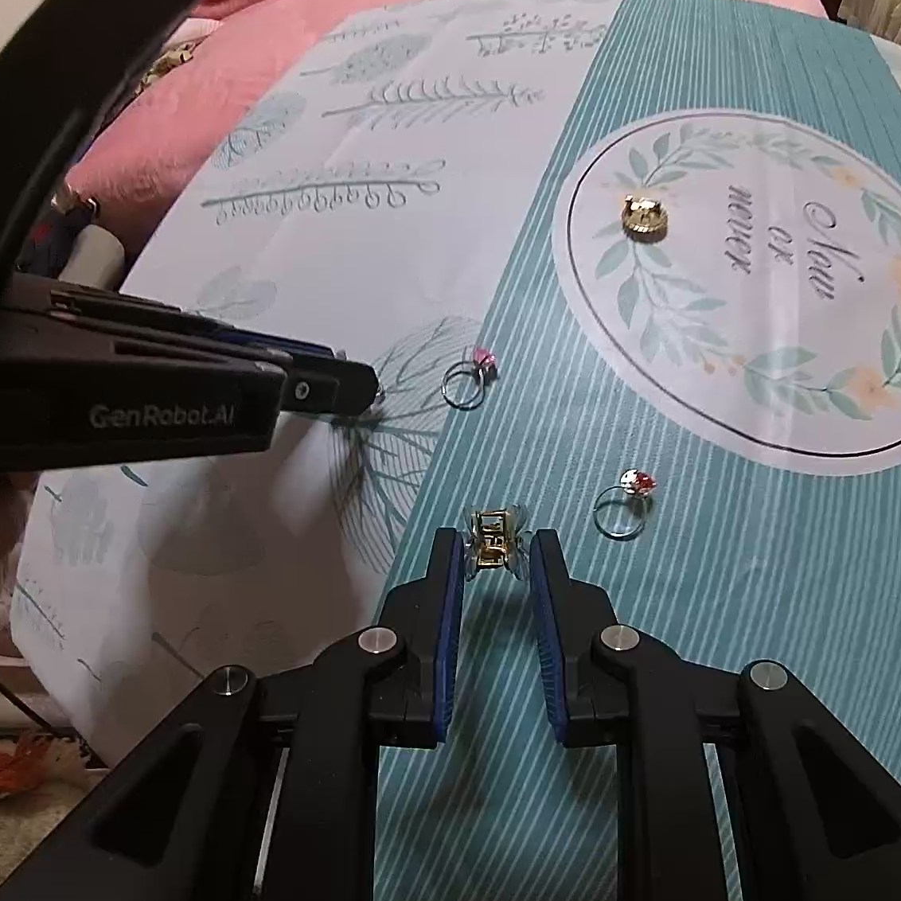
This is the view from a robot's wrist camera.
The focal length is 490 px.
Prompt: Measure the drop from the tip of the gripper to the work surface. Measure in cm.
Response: I'd estimate 2.2 cm.

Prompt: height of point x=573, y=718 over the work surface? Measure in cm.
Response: It's 7.4 cm up.

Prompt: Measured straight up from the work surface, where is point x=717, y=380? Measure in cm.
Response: It's 0.0 cm up.

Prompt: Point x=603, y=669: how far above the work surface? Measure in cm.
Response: It's 6.6 cm up.

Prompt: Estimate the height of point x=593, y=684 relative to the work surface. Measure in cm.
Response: Its height is 6.8 cm.

